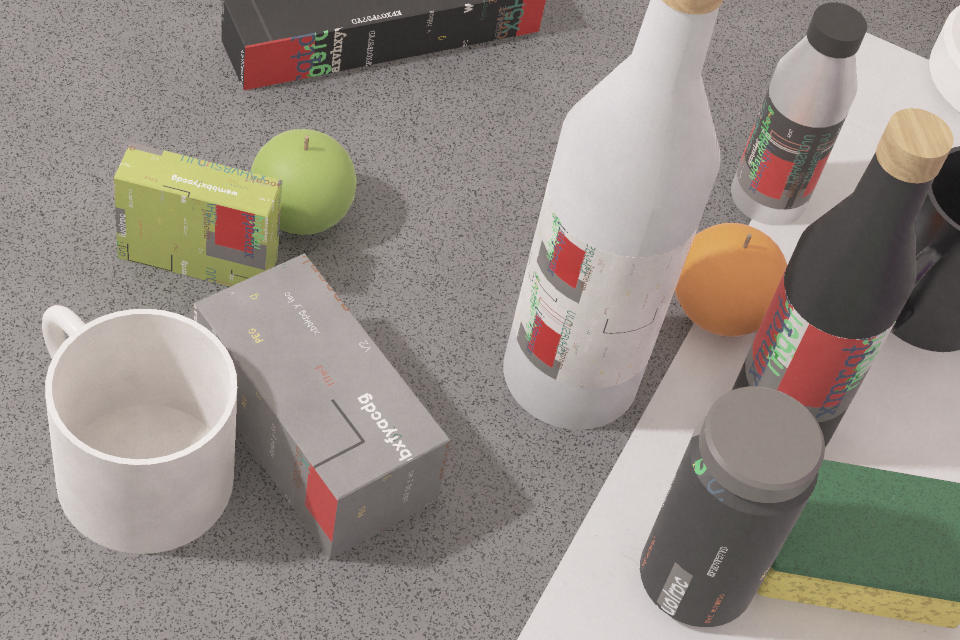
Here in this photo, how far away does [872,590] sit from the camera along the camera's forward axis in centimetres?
86.2

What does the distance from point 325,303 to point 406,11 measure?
249mm

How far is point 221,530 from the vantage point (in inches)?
34.03

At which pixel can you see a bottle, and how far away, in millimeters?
(800, 118), 963 millimeters

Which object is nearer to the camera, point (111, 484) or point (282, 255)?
point (111, 484)

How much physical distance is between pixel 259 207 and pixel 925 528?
1.253 ft

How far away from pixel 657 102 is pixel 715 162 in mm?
55

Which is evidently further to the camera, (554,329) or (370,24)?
(370,24)

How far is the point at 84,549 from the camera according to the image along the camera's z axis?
84.8 cm

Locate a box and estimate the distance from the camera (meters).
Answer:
(325, 406), 0.845 meters

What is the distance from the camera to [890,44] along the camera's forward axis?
114.5 centimetres

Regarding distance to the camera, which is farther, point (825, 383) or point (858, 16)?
point (858, 16)

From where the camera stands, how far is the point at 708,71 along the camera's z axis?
1.109 meters

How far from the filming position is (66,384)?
32.91 inches

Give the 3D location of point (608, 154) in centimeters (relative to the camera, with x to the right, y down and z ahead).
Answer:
(5.8, -7.5, 77.5)

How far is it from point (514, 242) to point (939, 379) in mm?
255

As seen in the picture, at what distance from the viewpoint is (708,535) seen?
79.5 centimetres

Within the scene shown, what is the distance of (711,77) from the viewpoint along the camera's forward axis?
1.106 meters

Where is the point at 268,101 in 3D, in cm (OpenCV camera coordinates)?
(-12.8, -13.2, 104.2)
